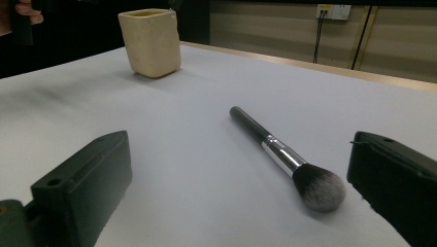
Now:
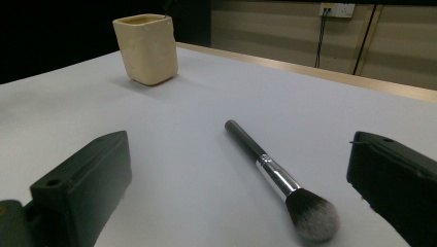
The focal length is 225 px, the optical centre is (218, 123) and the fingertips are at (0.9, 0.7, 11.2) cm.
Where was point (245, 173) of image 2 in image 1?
[251, 155]
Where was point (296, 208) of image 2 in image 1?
[303, 180]
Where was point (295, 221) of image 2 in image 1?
[302, 193]
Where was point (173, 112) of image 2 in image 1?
[178, 102]
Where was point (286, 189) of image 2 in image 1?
[292, 165]
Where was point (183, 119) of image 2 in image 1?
[188, 108]
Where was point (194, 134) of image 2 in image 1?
[199, 120]
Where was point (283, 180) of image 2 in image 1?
[289, 157]
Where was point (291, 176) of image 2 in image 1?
[296, 153]
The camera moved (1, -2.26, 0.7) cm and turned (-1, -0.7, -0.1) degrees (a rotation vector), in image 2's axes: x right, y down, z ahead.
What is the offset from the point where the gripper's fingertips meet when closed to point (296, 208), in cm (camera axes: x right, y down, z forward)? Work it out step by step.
In image 1: (303, 180)
Lens distortion: small
With the camera's turn undone = (303, 180) rotated by (1, 0.7, 0.1) degrees = (306, 176)
Parallax in y = 176 - 208 = -32 px
Pixels from centre = 176 - 123 = 53 px
Depth = (focal length * move down - pixels from centre * move ahead) / parallax = (225 * (-2.26) - 53 * 0.7) / (-32) = (-508.5 - 37.1) / (-32) = -545.6 / (-32) = 17.1 cm
Right of the camera = (x - centre x) * depth / focal length = (296 - 218) * 17.1 / 225 = 5.9 cm
Down from the camera = (y - centre y) * depth / focal length = (208 - 123) * 17.1 / 225 = 6.5 cm
From the fingertips = (right, down, depth) - fingertips = (5.9, 6.5, 17.1) - (0.9, 0.7, 11.2) = (5.0, 5.8, 5.9) cm
Between the fingers? no
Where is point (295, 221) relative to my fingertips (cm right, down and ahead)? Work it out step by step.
In image 1: (302, 193)
Lens distortion: small
With the camera's turn undone = (302, 193) rotated by (1, 0.7, 0.1) degrees = (305, 189)
Parallax in y = 189 - 221 = -32 px
Pixels from centre = 189 - 123 = 66 px
Depth = (focal length * move down - pixels from centre * move ahead) / parallax = (225 * (-2.26) - 66 * 0.7) / (-32) = (-508.5 - 46.2) / (-32) = -554.7 / (-32) = 17.3 cm
Right of the camera: about 6.0 cm
Down from the camera: about 7.7 cm
From the fingertips = (right, down, depth) - fingertips = (6.0, 7.7, 17.3) - (0.9, 0.7, 11.2) = (5.1, 7.0, 6.1) cm
Between the fingers? no
